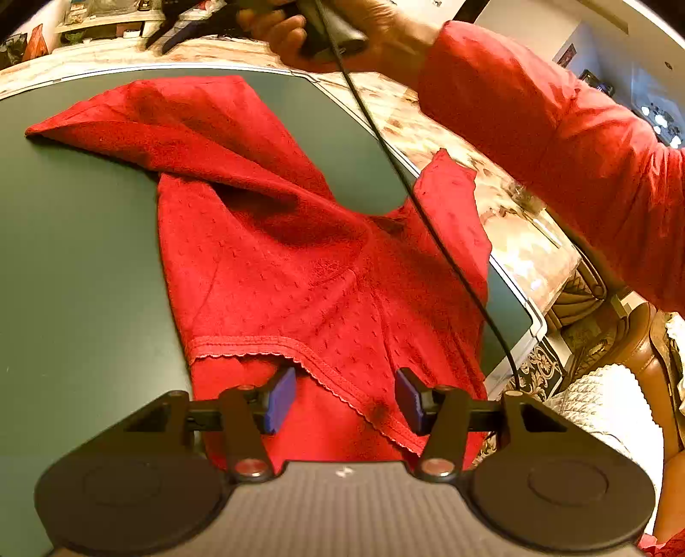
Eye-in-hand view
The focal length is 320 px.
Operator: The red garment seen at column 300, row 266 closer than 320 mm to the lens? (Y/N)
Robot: Y.
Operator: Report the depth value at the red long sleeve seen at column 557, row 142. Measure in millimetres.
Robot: About 160 mm.
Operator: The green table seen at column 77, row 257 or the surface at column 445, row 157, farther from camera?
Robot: The surface at column 445, row 157.
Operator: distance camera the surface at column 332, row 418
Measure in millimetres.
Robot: About 159 mm.
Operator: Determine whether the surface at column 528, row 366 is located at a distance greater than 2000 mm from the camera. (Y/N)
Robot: N.
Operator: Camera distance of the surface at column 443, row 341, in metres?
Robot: About 0.224 m.
